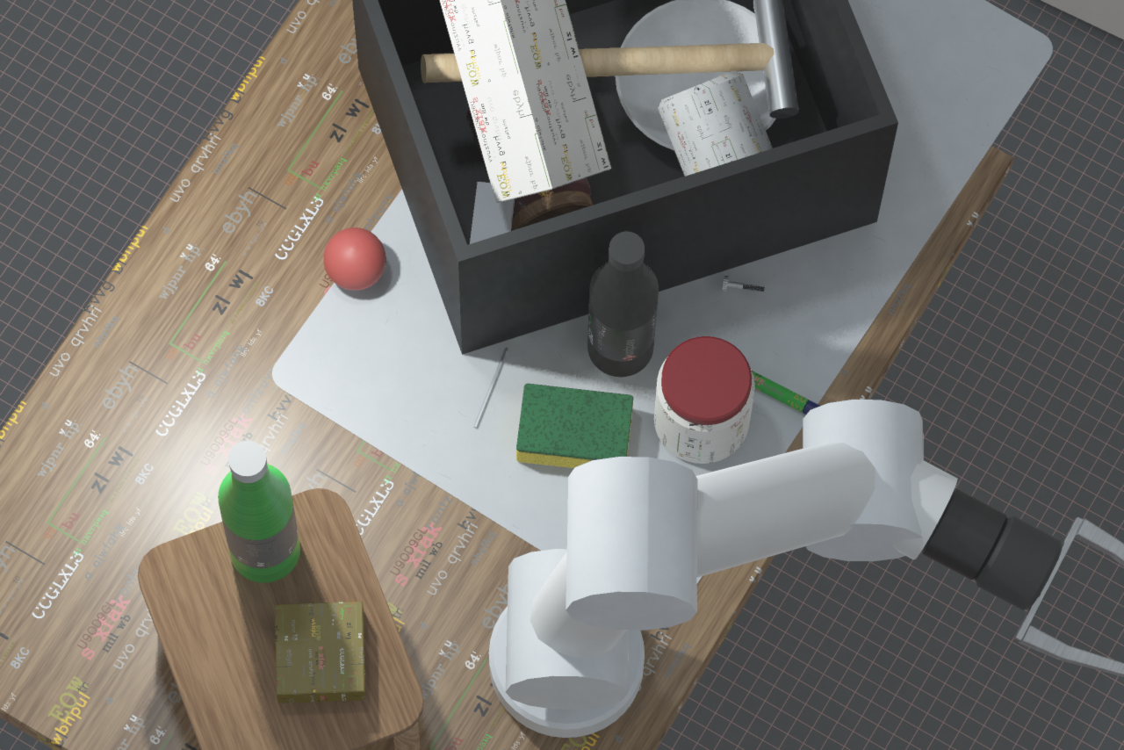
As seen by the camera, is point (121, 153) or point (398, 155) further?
point (121, 153)

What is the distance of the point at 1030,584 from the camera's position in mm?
3356

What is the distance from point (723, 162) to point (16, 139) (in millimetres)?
1226

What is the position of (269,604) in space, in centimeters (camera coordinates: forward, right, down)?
(334.1, -24.7, 19.4)

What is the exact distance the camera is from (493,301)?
3471mm

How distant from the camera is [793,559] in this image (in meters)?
4.298

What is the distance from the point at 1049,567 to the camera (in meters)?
3.356

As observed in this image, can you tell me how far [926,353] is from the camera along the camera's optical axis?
172.62 inches

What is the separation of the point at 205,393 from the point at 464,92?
14.74 inches

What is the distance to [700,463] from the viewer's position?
11.558 ft

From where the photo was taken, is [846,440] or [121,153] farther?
[121,153]

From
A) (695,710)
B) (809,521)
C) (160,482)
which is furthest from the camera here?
(695,710)

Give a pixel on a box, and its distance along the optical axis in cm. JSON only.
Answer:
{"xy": [320, 652], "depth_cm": 329.8}

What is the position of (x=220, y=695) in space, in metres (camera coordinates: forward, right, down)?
(3.312, -0.286, 0.269)

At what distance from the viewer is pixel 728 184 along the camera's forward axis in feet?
11.178

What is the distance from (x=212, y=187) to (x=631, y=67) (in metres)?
0.408

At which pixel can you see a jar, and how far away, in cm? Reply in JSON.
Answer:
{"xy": [703, 400], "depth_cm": 343.4}

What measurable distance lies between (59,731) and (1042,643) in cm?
85.3

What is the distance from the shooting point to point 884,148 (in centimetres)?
345.4
